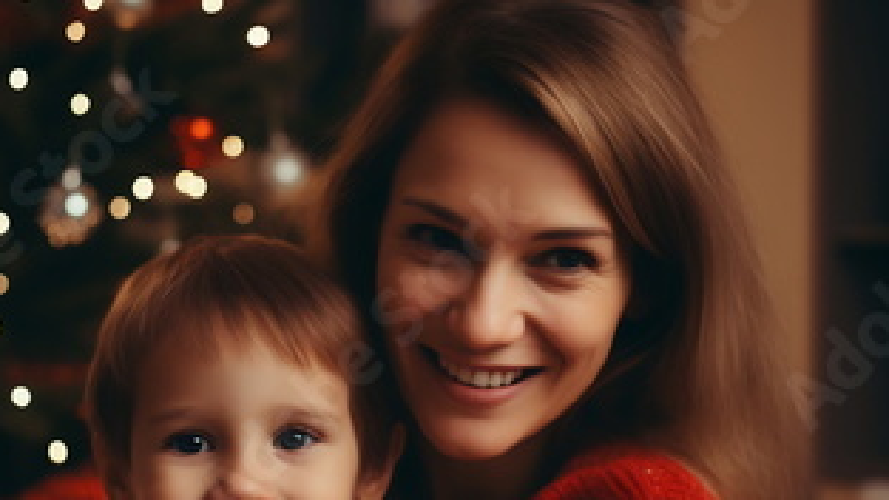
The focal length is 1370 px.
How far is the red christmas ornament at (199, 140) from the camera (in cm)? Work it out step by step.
Opposite edges: (196, 116), (196, 171)
True span ≈ 9.5 cm
Apparent span = 171 - 116 = 55 px
Depth = focal length · true span / apparent span = 1370 · 9.5 / 55 = 236.6 cm
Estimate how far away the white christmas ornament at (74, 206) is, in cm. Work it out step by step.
Opposite edges: (52, 186), (86, 240)
True span ≈ 10.1 cm
Apparent span = √((86 - 52)² + (240 - 186)²) = 64 px
Depth = focal length · true span / apparent span = 1370 · 10.1 / 64 = 216.2 cm
